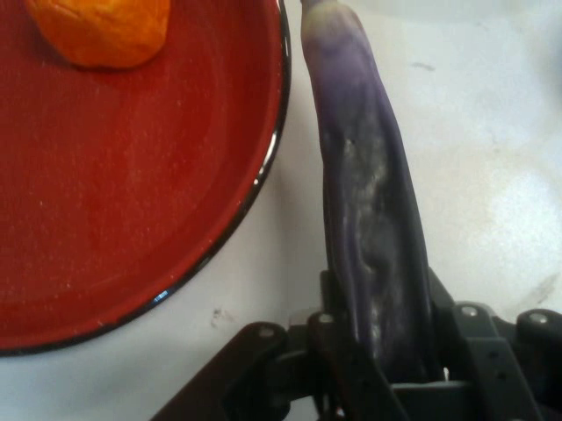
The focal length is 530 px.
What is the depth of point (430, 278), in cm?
16.0
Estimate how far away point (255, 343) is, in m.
0.129
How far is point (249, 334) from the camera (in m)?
0.134
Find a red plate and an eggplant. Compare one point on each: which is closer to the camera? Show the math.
Red plate: pixel (132, 170), depth: about 25.3 cm
Eggplant: pixel (375, 246), depth: about 15.7 cm
Comparison: 15.7 < 25.3
Closer: eggplant
